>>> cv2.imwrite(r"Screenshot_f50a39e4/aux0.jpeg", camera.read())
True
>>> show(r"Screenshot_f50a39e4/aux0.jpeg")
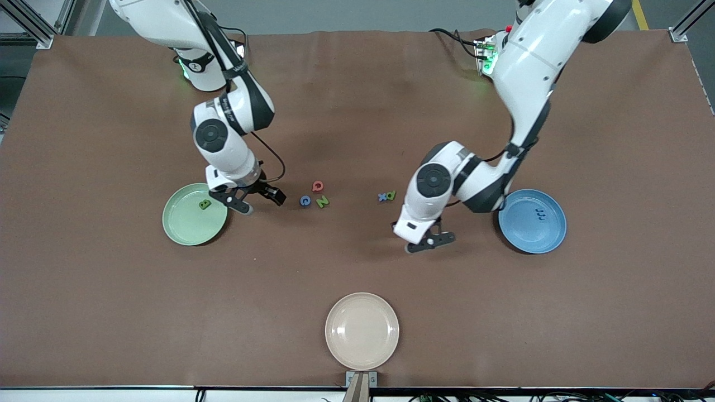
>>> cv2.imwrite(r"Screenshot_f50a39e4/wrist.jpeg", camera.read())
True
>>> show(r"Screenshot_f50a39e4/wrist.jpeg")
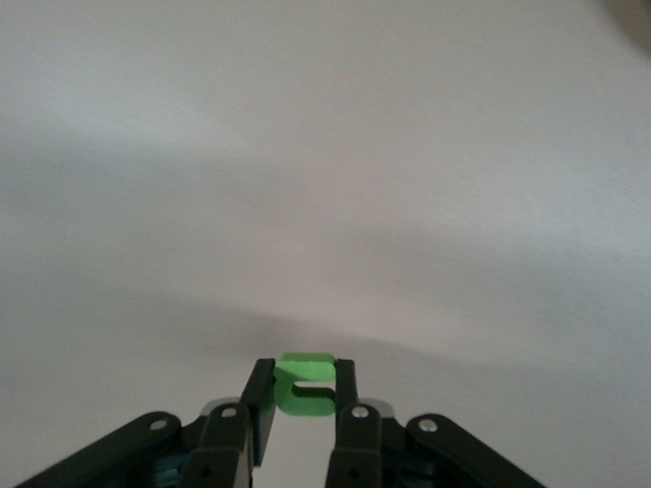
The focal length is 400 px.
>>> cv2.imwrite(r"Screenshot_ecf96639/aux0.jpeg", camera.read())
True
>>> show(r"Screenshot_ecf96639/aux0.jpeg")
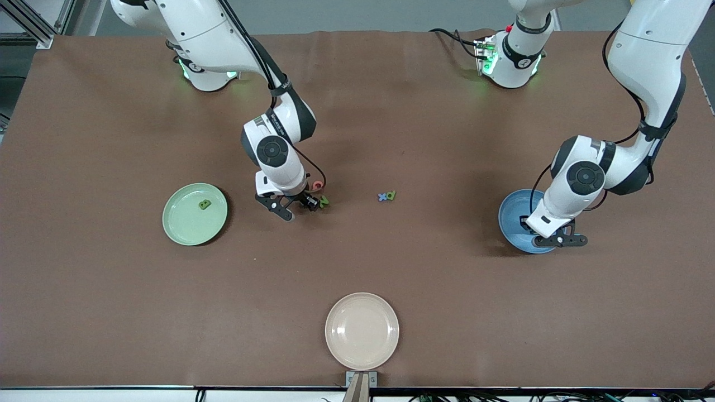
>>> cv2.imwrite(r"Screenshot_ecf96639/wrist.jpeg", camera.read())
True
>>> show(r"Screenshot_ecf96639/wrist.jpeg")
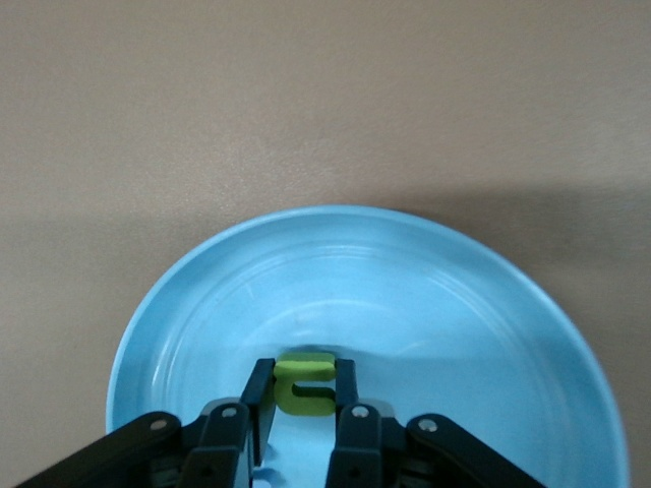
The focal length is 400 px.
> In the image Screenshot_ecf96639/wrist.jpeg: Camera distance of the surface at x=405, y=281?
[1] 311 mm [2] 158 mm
[2]
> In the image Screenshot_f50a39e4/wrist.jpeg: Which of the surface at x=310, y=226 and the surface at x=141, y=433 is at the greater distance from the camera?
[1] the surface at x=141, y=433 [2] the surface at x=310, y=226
[2]
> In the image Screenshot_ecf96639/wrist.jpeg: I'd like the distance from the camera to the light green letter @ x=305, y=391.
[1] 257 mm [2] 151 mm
[2]
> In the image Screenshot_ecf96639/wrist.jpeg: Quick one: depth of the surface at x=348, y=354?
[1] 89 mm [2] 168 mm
[2]
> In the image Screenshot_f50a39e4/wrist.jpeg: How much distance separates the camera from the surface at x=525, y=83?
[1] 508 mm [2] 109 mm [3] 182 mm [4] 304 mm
[3]
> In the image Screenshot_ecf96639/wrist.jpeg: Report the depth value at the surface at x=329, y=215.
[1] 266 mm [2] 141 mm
[2]
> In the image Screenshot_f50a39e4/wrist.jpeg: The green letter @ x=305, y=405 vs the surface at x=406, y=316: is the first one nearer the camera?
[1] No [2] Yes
[2]
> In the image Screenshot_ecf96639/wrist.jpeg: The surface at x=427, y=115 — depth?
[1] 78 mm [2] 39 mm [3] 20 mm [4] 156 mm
[4]
